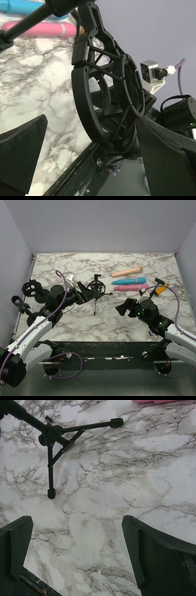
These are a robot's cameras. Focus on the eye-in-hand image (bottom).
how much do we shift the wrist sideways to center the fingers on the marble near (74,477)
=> 1.1 centimetres to the left
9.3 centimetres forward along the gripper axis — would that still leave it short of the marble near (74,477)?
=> yes
